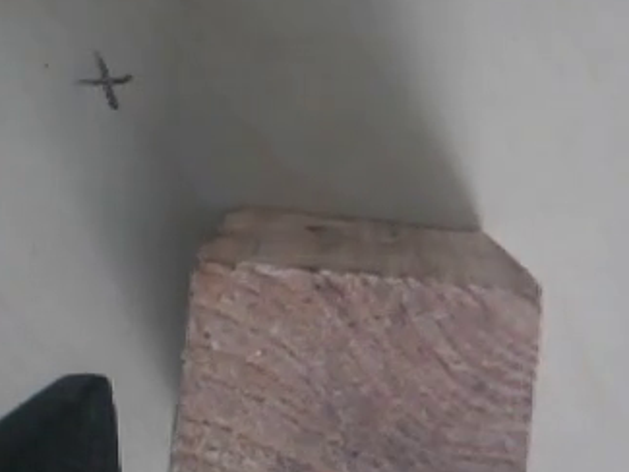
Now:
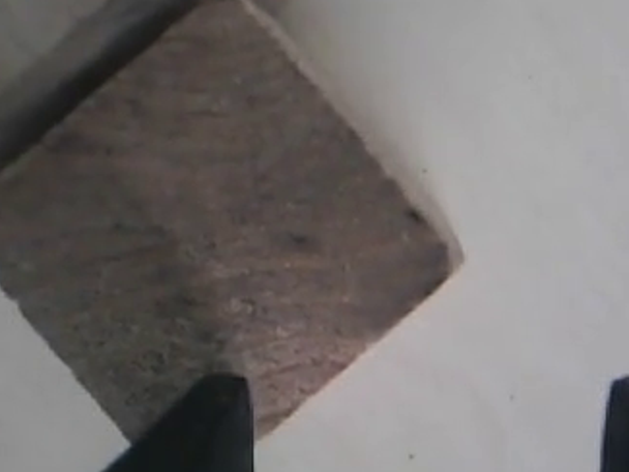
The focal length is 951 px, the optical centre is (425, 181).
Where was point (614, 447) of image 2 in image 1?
on the gripper
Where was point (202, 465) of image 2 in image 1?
on the gripper
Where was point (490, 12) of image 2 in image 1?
out of view
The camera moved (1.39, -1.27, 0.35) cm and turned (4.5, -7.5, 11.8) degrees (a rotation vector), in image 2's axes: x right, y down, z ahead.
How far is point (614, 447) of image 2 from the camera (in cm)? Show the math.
In image 1: it moves with the camera, so can't triangulate
Depth by eye ≈ 11.3 cm
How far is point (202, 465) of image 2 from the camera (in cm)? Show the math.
In image 1: it moves with the camera, so can't triangulate
Depth by eye ≈ 9.4 cm
